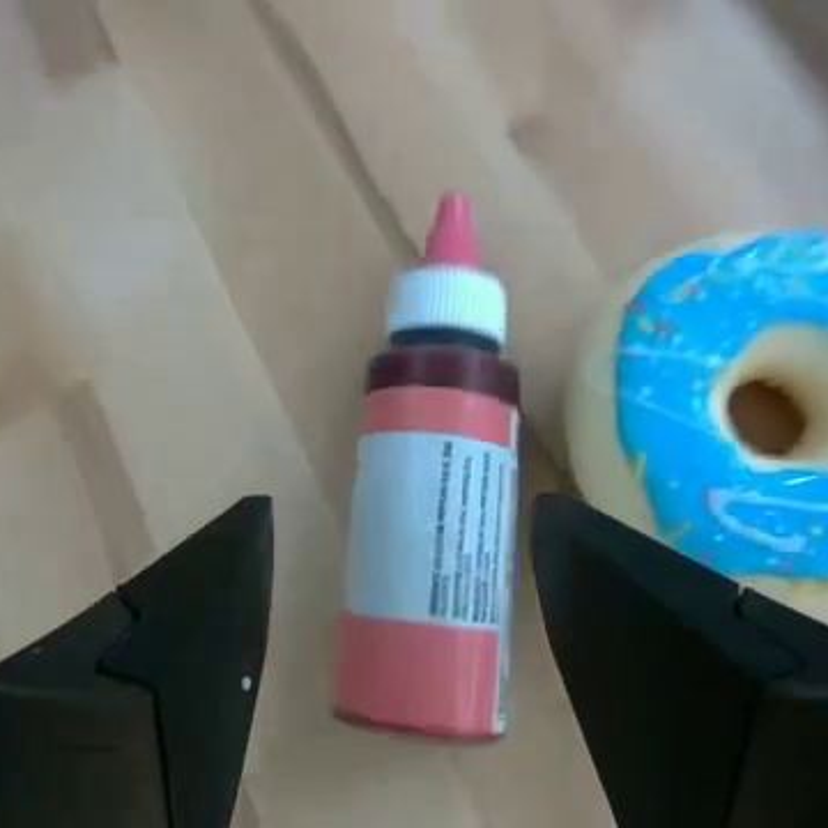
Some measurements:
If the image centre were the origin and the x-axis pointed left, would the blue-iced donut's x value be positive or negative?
Negative
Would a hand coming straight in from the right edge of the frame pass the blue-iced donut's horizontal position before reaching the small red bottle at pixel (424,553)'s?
Yes
